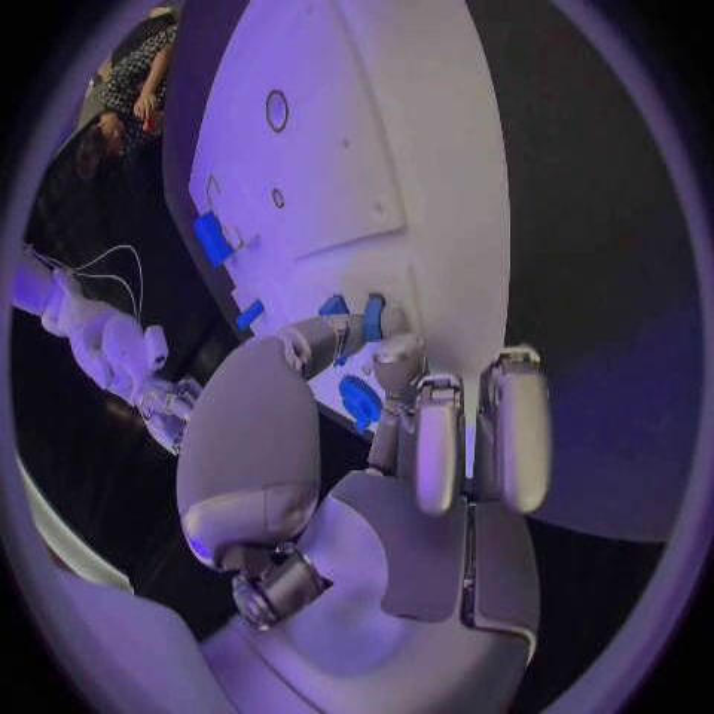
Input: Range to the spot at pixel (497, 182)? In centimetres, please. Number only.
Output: 6.1
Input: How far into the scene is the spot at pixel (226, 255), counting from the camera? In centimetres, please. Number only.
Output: 23.0
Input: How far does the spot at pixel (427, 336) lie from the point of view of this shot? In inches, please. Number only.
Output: 5.2
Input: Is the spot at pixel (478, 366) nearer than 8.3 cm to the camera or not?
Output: No.
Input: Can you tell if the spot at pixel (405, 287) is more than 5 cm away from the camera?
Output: Yes.
